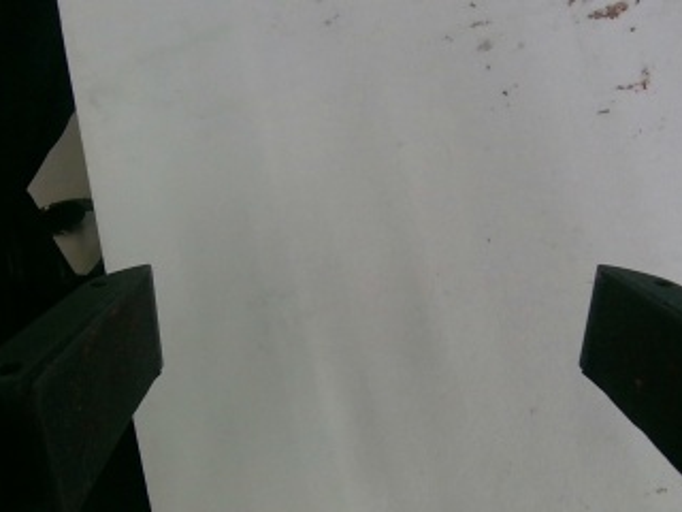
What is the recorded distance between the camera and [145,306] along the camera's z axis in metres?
0.090

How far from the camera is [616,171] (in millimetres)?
195

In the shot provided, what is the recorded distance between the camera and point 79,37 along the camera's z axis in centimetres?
21.0

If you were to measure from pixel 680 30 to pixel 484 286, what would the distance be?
13.6 cm

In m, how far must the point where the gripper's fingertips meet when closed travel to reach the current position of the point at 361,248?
0.086

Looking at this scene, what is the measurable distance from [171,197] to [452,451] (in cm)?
16.1

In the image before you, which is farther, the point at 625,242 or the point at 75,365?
the point at 625,242

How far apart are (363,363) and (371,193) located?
72mm

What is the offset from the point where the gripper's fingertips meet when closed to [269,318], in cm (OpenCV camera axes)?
(-3.6, 2.0, 8.5)

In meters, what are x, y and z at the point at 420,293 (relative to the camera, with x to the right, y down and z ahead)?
(0.033, 0.016, 0.195)

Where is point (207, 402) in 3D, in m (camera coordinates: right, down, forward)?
(-0.057, 0.062, 0.196)

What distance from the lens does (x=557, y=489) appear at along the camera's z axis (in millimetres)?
188

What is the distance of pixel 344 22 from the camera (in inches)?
8.06

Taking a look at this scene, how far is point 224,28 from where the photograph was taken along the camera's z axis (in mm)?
207

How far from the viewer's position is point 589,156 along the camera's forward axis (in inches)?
7.72

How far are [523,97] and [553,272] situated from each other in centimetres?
7.5

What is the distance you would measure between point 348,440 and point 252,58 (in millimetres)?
171

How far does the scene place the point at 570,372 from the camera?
19.0cm

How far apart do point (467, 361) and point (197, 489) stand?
0.126 metres

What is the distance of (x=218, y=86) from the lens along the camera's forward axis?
0.673 ft

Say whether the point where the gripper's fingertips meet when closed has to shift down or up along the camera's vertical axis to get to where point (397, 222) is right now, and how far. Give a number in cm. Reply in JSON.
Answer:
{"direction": "up", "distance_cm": 2.0}

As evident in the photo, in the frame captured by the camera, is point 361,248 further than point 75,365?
Yes

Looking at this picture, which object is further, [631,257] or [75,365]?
[631,257]

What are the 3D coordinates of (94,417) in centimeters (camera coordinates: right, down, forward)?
(-3.9, 2.5, 7.2)

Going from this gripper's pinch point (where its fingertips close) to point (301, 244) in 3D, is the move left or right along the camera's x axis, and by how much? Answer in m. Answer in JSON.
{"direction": "left", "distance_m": 0.023}
